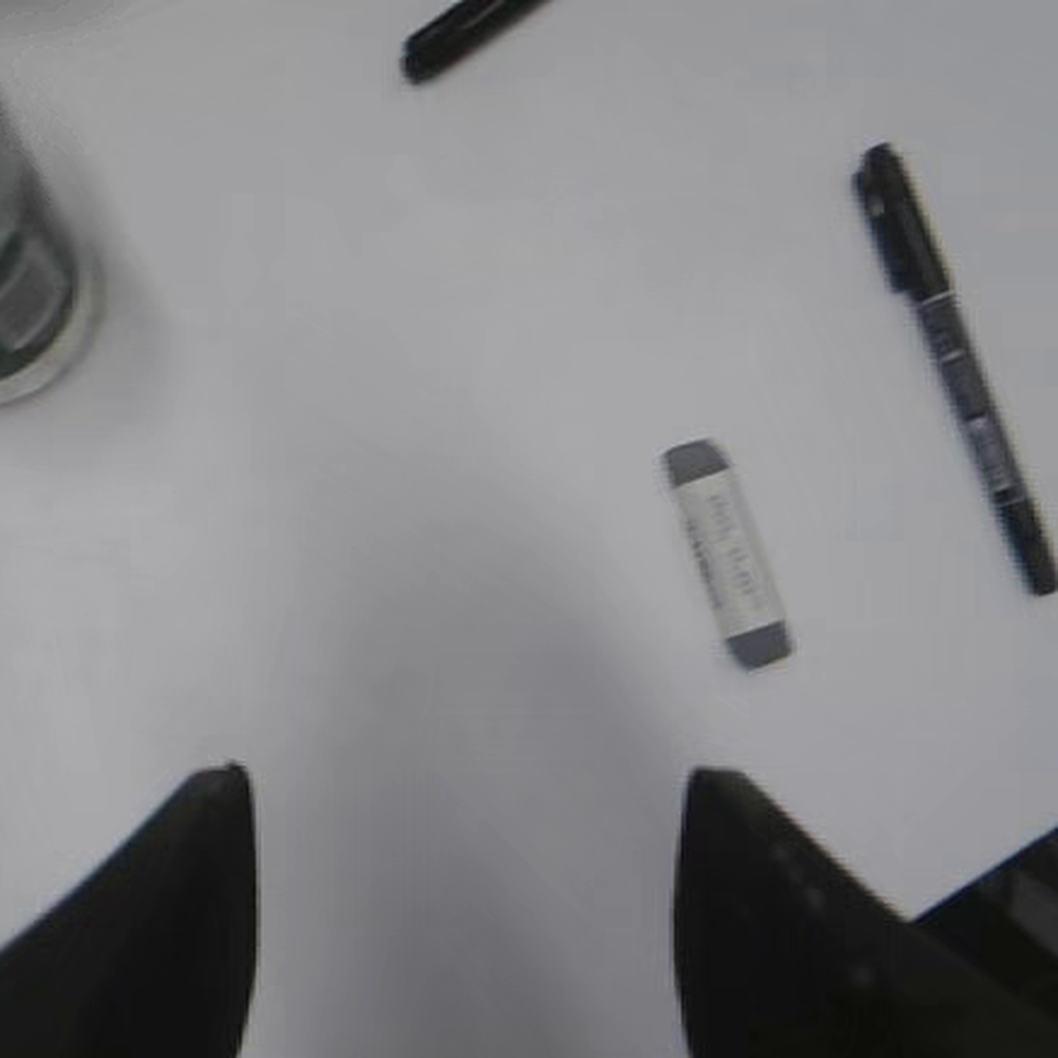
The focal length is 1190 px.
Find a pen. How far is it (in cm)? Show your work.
Location: (909, 252)
Opposite edges: (871, 151), (1038, 594)
Span in the image = √((1038 - 871)² + (594 - 151)²) = 473 px
Physical span ≈ 13.7 cm
Depth = focal length · physical span / span in the image = 1190 · 13.7 / 473 = 34.5 cm
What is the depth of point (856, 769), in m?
0.332
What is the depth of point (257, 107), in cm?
34.6
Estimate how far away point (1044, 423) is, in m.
0.351
